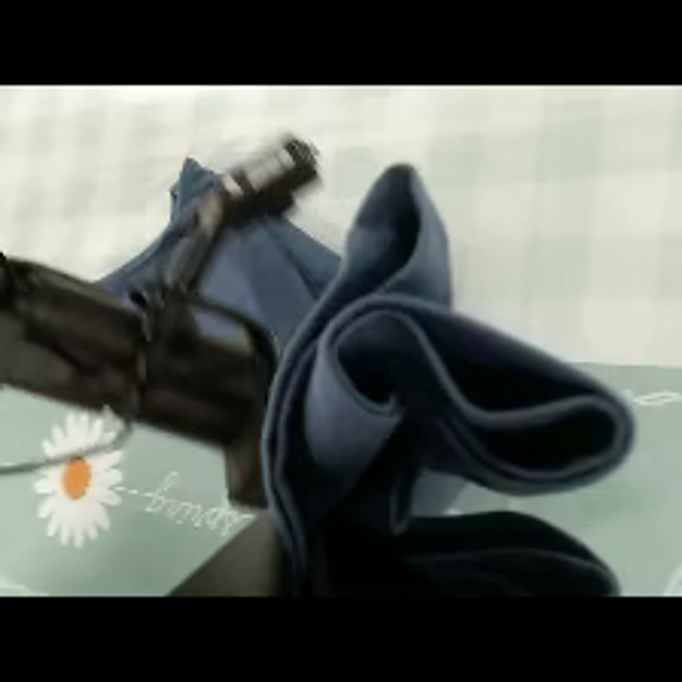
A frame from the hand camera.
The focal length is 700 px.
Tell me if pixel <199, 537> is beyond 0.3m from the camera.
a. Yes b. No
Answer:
a. Yes
